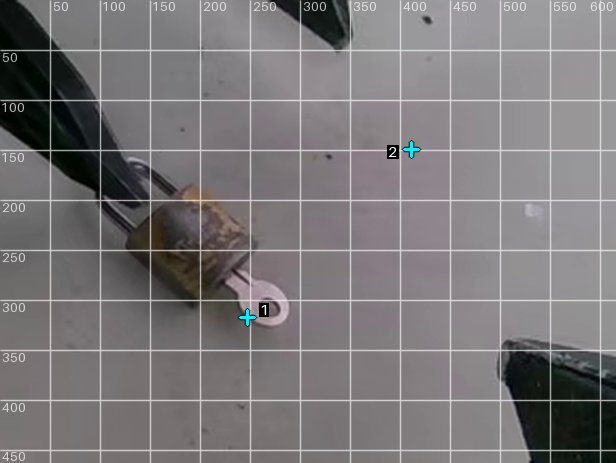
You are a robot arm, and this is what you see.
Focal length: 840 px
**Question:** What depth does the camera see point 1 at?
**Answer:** The range from the camera to point 1 is 20.8 cm.

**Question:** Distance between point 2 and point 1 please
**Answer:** The distance from point 2 to point 1 is 7.6 cm.

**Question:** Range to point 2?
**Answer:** The depth of point 2 is 25.2 cm.

